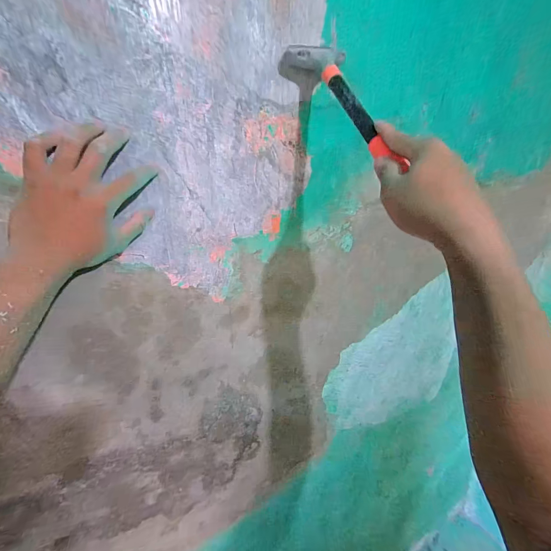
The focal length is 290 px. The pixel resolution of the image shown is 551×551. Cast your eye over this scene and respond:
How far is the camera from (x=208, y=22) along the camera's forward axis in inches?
13.40

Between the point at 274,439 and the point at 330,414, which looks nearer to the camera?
the point at 274,439

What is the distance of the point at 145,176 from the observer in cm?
32.8

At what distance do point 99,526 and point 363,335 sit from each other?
0.587m

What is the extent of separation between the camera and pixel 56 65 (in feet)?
0.937

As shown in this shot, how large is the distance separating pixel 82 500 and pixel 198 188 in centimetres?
49.0

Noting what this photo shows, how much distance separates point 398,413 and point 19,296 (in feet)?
3.308

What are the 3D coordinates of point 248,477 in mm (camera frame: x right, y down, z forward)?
(-57, 424, 610)

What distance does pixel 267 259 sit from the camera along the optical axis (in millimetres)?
485

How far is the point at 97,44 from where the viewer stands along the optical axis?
29.7 cm

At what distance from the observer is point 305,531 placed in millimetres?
808

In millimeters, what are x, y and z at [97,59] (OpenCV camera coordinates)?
(-185, -224, 301)

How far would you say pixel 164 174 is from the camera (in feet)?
1.197

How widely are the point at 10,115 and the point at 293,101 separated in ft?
1.093

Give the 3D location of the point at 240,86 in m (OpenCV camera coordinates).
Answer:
(-0.046, -0.248, 0.381)

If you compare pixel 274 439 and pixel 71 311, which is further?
pixel 274 439

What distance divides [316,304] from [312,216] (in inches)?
6.77

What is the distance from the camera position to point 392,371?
804 millimetres

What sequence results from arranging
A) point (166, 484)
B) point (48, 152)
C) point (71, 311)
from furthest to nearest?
point (166, 484) > point (71, 311) > point (48, 152)

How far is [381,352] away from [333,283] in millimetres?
290

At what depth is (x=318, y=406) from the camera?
66.4 cm

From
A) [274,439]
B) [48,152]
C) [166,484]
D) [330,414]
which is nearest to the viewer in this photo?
[48,152]

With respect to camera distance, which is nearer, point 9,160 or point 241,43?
point 9,160
